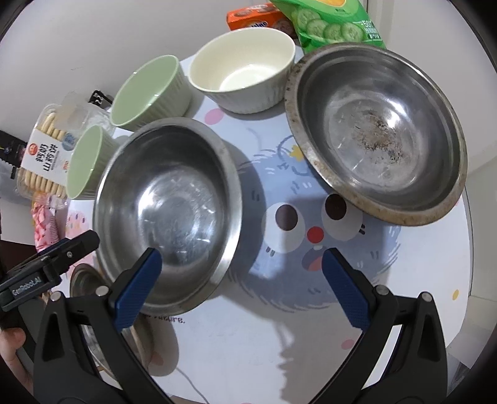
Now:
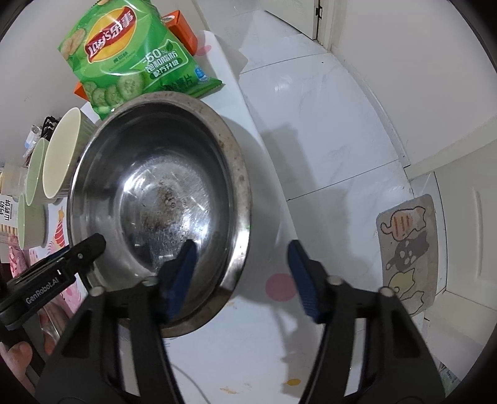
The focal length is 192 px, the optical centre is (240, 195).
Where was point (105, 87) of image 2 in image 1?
[329, 22]
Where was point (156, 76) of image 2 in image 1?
[371, 38]
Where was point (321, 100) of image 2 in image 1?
hidden
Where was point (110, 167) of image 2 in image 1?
[327, 85]
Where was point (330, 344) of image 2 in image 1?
on the gripper
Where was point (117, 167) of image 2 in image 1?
[331, 89]
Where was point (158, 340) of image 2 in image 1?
on the gripper
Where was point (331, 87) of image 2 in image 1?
hidden
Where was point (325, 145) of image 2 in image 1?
hidden
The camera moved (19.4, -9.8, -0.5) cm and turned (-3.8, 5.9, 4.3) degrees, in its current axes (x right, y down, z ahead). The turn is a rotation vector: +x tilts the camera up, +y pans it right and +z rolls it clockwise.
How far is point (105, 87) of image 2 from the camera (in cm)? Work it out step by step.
Match in image 1: (329, 22)
Lens distortion: too large to triangulate
Depth by eye ≈ 12.4 cm
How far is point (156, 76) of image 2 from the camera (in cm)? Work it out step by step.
Match in image 1: (371, 38)
Lens distortion: too large to triangulate
Depth by eye ≈ 12.8 cm
